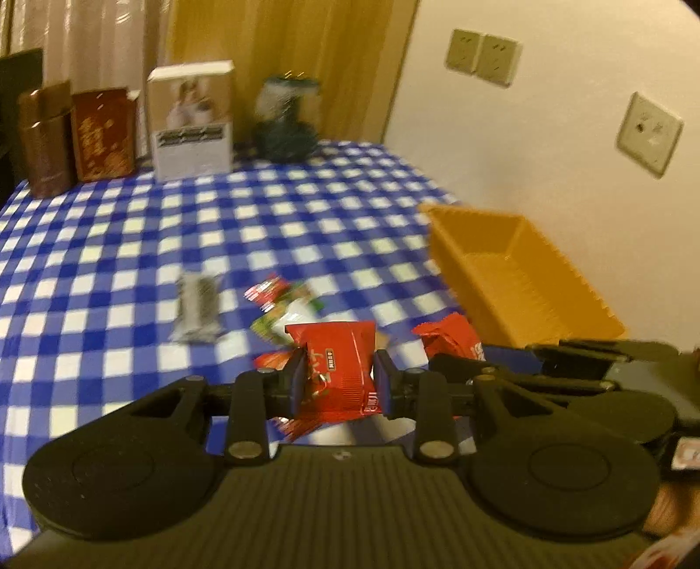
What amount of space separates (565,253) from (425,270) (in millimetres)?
238

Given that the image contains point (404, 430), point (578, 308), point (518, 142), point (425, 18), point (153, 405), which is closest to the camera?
point (153, 405)

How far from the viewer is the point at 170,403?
0.256ft

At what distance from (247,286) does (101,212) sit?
0.925 ft

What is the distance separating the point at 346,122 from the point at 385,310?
1.745 feet

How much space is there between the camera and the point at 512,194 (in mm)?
488

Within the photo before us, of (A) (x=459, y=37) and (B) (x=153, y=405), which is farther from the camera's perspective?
(A) (x=459, y=37)

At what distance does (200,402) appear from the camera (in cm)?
8.1

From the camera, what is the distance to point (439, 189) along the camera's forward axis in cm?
62.4

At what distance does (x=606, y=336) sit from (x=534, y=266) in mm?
159

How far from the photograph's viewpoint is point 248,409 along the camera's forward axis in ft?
0.251

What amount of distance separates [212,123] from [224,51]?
7.15 inches

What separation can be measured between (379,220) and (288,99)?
0.866 feet

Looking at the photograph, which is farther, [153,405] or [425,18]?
[425,18]

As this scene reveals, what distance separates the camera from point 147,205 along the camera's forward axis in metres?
0.417

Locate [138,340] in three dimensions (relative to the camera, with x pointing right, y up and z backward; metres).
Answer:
(-0.187, -0.059, -0.257)

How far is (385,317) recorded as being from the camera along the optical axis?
0.337 m

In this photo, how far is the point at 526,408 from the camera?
75 millimetres

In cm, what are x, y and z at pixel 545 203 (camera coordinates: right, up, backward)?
(32.3, 11.5, -43.3)

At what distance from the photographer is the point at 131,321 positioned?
26.9 cm

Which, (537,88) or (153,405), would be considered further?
(537,88)

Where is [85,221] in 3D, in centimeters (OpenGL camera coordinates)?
(-37.0, 8.1, -36.1)

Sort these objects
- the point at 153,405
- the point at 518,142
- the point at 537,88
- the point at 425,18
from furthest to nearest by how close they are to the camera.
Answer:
the point at 425,18
the point at 518,142
the point at 537,88
the point at 153,405
